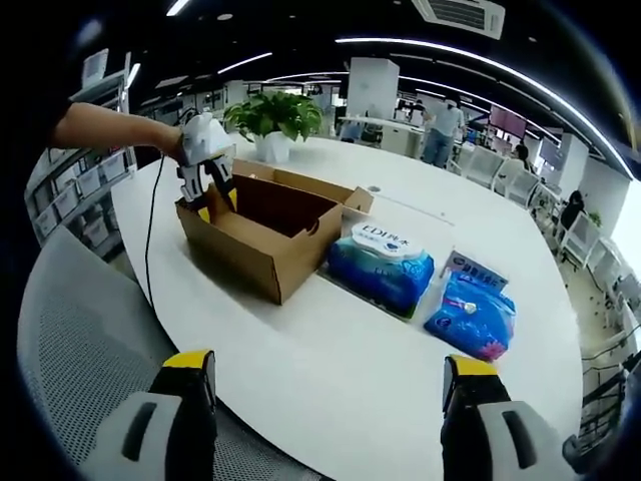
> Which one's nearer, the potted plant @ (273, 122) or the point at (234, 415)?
The point at (234, 415) is in front.
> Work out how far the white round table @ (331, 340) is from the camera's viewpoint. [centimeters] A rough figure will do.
Approximately 25 cm.
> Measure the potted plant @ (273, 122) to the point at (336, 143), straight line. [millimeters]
Approximately 537 mm.
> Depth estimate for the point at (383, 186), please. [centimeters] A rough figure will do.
It's roughly 61 cm from the lens.
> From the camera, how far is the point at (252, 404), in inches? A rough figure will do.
Around 7 in.
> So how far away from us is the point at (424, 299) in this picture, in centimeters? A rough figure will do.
The point at (424, 299) sits about 30 cm away.
